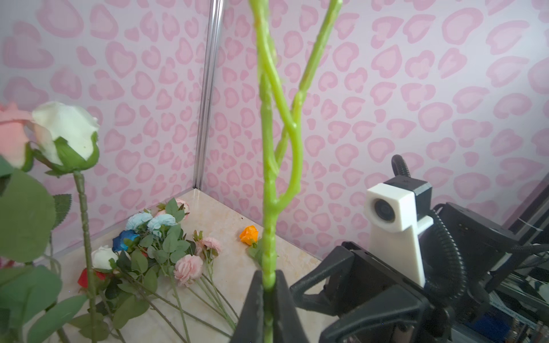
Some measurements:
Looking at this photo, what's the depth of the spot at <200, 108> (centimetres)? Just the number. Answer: 78.1
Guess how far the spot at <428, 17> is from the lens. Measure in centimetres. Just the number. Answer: 47.4
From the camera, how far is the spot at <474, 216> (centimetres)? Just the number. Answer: 19.1
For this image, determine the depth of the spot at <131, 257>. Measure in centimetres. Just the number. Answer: 48.9
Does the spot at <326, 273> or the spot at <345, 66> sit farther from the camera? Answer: spot at <345, 66>
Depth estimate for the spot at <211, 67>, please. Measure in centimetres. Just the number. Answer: 72.4
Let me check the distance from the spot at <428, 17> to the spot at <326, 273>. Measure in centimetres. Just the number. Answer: 63.7
